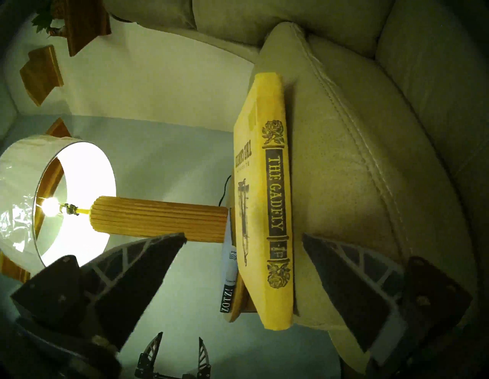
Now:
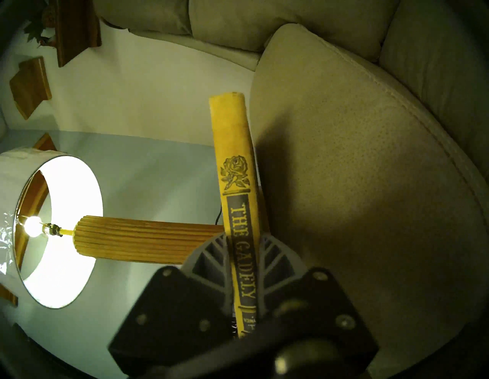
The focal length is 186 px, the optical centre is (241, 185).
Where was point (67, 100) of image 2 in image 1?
[79, 86]
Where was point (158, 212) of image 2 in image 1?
[167, 194]
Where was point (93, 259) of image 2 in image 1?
[107, 235]
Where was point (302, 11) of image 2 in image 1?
[296, 10]
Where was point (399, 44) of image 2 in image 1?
[391, 42]
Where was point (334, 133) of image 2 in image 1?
[291, 138]
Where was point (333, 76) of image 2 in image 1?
[300, 88]
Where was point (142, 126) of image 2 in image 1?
[152, 110]
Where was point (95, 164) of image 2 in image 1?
[108, 148]
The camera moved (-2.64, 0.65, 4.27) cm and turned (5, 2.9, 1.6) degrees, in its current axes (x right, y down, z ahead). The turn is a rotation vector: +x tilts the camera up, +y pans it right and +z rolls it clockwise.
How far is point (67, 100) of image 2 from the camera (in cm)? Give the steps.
Same point in image 1: (79, 86)
Lens distortion: too large to triangulate
Estimated depth ≈ 93.5 cm
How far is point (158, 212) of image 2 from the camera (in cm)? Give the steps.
Same point in image 1: (167, 194)
Lens distortion: small
Without the rotation = (167, 194) rotated by (-5, -2.9, -1.6) degrees = (156, 213)
Parallax in x = 156 − 158 = -2 px, too small to triangulate
Estimated depth ≈ 94.6 cm
